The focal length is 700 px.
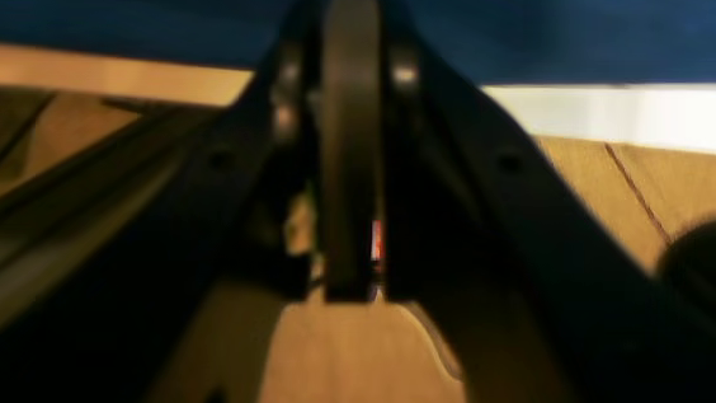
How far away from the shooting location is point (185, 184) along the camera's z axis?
7.9 centimetres

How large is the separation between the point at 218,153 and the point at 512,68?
0.324 ft

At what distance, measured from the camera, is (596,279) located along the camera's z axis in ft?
0.218

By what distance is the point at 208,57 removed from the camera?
0.578 ft

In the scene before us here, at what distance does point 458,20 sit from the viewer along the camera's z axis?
160mm

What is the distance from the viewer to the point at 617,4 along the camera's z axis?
0.497 feet

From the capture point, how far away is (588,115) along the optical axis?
0.544 ft

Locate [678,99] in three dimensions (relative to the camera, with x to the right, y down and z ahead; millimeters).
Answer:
(75, -24, 160)

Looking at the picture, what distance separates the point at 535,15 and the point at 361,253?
8.4 cm

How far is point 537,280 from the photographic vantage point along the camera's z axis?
6.6cm

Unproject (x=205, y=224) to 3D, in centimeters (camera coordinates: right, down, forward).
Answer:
(-1.6, 0.2, 7.4)

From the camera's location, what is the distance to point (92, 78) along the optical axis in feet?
0.595

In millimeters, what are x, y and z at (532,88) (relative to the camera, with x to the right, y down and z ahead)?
(42, -27, 165)

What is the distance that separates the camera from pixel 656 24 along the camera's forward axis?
0.500 feet
